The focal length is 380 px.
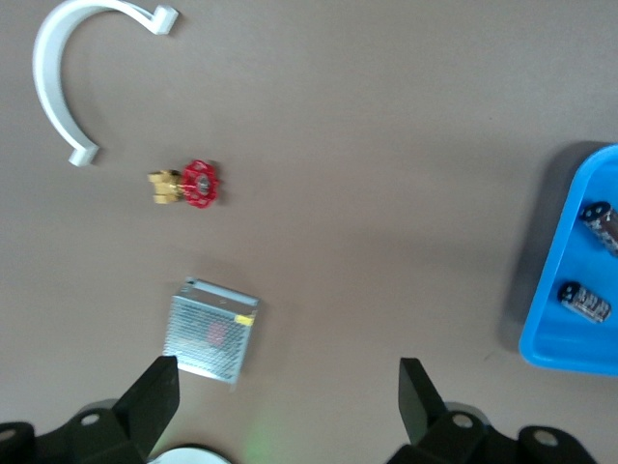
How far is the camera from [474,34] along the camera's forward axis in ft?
1.162

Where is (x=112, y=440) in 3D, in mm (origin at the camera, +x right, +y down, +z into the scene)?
(-50, 51, 92)

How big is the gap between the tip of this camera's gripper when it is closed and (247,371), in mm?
395

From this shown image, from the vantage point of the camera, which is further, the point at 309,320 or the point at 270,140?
the point at 309,320

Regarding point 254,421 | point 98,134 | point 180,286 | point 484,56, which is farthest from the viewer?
point 254,421

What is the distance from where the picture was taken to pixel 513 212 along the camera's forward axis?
413 mm

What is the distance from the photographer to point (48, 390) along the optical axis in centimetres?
57.9

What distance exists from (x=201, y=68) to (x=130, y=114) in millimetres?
98

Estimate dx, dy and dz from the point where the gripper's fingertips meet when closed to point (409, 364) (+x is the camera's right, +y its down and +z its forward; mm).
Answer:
(47, -14, -24)

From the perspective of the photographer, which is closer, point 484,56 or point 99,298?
point 484,56

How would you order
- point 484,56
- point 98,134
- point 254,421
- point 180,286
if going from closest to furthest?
point 484,56 < point 98,134 < point 180,286 < point 254,421

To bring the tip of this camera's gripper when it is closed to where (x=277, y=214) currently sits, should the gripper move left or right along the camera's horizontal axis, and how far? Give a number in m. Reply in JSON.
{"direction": "left", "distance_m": 0.030}

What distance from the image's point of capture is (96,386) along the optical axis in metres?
0.567

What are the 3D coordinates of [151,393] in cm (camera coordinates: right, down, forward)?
(-5.4, 5.3, 12.5)

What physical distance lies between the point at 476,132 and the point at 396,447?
1.493ft

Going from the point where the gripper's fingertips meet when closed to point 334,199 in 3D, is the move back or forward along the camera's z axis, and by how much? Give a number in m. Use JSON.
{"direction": "forward", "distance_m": 0.262}

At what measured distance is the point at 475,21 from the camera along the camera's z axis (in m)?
0.351

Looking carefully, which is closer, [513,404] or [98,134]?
[98,134]

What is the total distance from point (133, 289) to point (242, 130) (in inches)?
10.37

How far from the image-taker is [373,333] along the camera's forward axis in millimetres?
486

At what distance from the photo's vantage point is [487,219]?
0.419m

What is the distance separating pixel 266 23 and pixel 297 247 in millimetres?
241

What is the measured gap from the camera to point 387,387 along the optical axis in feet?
1.690

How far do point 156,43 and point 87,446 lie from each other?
39.8 centimetres

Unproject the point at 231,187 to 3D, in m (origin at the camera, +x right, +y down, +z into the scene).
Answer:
(-0.093, -0.057, 0.432)

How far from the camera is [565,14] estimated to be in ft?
1.123

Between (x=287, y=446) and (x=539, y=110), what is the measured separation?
560mm
